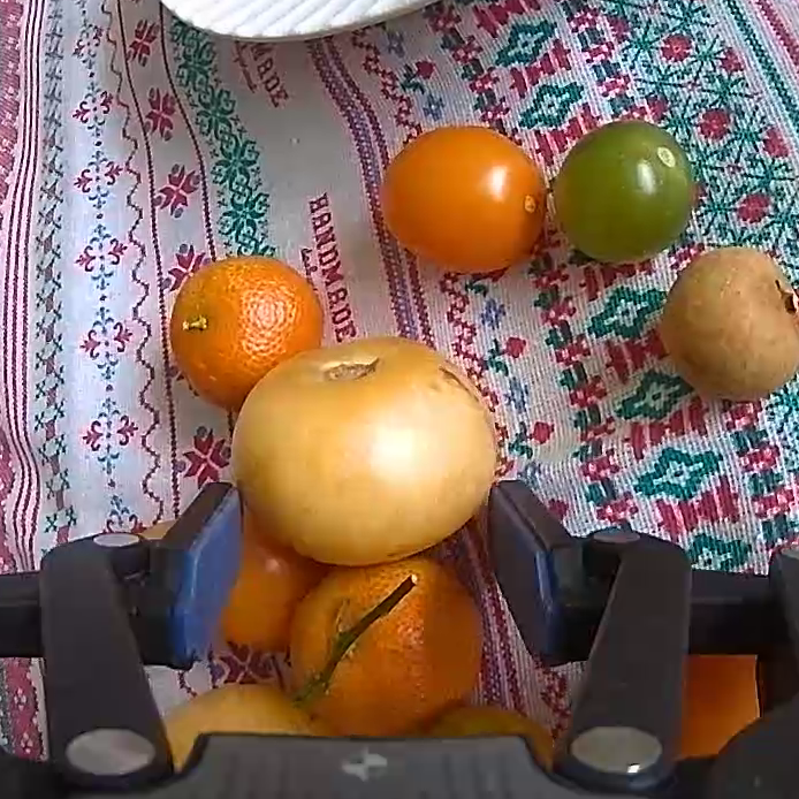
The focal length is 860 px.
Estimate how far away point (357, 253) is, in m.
0.209
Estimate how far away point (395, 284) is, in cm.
19.9
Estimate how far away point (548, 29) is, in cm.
18.7
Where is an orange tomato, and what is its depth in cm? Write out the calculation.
Pixel: (461, 198)
Edge pixels: (463, 127), (463, 273)
Size in the image = 273 − 127 = 146 px
Physical size ≈ 3.0 cm
Distance = focal length × physical size / size in the image = 860 × 3.0 / 146 = 17.7 cm
